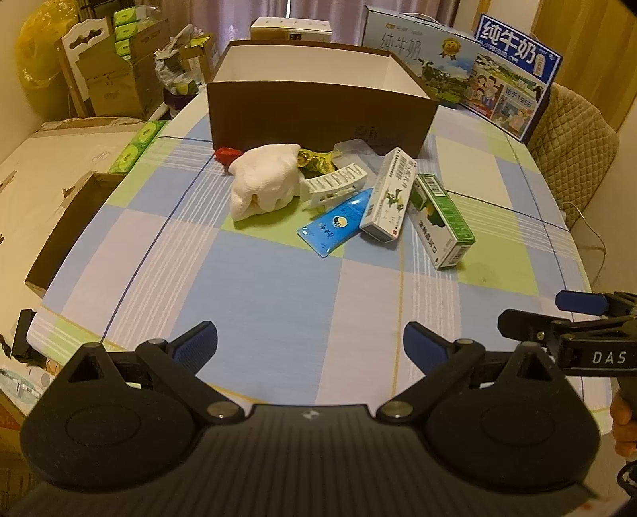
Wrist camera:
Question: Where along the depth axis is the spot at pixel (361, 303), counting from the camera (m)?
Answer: roughly 0.302 m

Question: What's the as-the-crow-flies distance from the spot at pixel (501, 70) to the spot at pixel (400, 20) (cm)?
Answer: roughly 28.3 cm

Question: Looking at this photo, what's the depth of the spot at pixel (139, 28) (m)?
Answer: roughly 0.889 m

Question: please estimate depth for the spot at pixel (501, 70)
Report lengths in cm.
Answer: roughly 51.4 cm

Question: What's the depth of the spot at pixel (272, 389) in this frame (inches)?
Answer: roughly 9.5 in

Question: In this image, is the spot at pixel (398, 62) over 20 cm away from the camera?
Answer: yes

